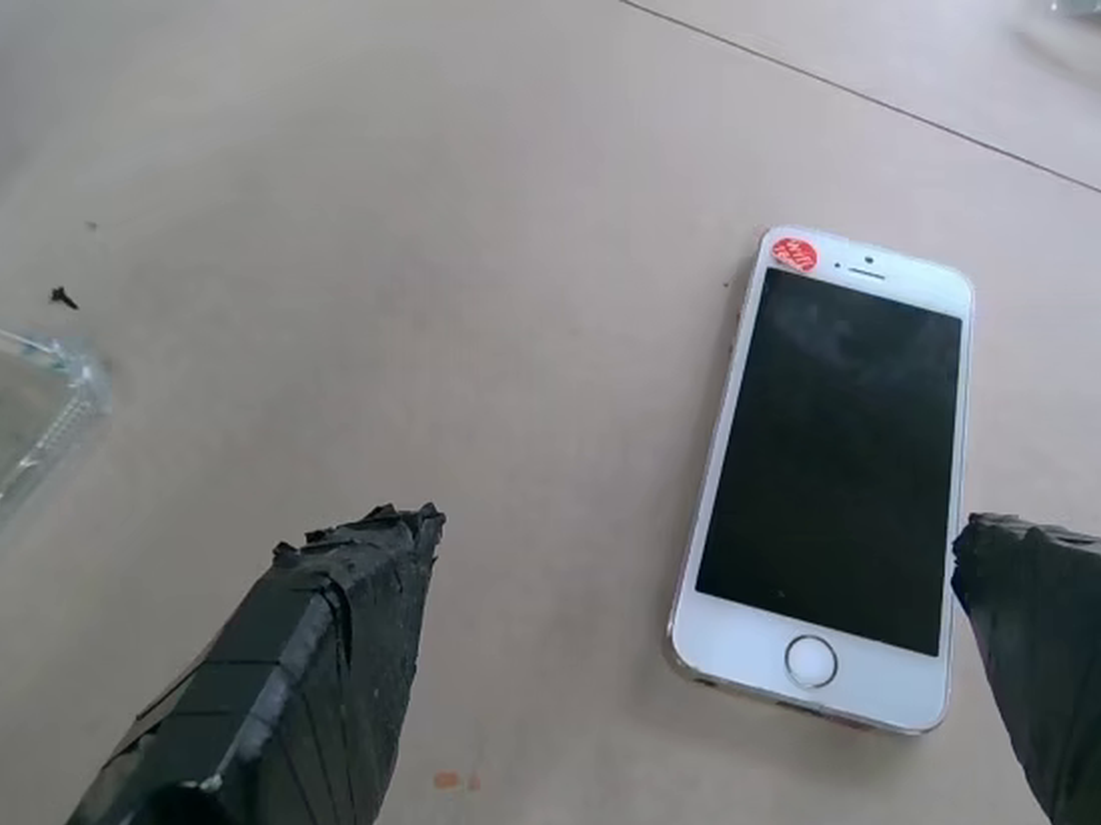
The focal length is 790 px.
Suppose the robot's fingers can barely span the home button seen at (809, 659). Would they span the white smartphone?
A) no
B) yes
A
Holding which one near the lens would still let the robot see more of the scene, the white smartphone or the home button seen at (809, 659)?
A) the white smartphone
B) the home button
B
